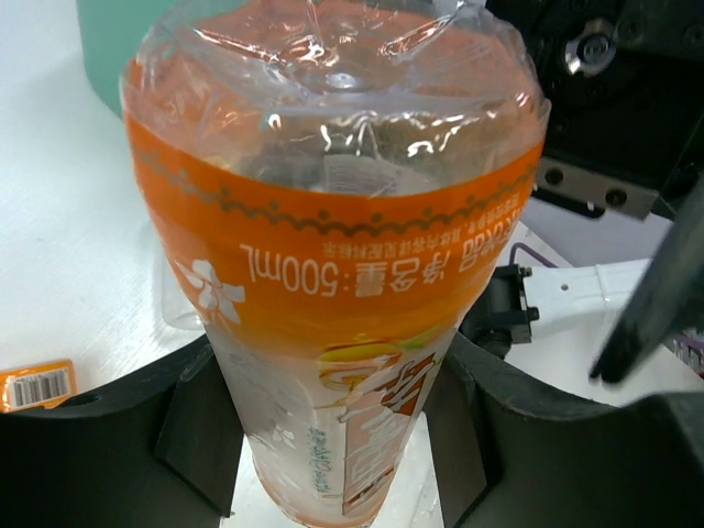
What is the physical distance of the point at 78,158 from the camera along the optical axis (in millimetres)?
431

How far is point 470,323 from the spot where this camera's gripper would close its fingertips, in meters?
0.320

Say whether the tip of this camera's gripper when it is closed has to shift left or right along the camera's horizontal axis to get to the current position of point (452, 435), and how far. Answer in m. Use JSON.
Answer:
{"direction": "right", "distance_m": 0.028}

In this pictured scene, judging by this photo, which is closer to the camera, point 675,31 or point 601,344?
point 675,31

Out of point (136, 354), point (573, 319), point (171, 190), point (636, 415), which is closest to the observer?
point (636, 415)

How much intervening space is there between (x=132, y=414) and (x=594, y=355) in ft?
2.513

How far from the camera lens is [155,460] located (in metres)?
0.073

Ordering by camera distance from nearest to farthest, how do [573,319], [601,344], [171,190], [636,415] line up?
[636,415] → [171,190] → [573,319] → [601,344]

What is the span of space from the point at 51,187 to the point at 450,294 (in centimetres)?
46.3

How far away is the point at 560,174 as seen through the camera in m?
0.146

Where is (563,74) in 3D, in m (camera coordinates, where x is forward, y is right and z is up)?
(0.133, 0.065, 0.061)

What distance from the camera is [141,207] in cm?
44.3

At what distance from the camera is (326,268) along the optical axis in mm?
62

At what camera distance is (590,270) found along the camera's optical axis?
0.426 metres

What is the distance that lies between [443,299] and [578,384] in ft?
2.234

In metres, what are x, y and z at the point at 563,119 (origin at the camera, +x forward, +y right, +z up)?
(0.139, 0.068, 0.049)

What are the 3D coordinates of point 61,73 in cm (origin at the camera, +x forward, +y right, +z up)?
(46.0, -31.8, 21.3)

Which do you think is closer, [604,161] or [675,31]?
[675,31]

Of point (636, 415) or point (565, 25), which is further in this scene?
point (565, 25)

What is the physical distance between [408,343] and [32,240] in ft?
1.409

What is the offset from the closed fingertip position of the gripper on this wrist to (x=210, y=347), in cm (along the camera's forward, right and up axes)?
(-4.2, -3.0, -0.3)

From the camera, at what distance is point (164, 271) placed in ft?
1.402

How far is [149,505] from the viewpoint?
73 mm

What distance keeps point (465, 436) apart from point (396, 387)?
0.055 ft

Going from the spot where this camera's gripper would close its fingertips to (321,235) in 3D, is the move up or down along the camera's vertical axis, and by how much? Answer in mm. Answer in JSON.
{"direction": "up", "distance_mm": 21}

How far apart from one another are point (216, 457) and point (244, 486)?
32.6 centimetres

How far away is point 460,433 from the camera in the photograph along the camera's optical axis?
91 mm
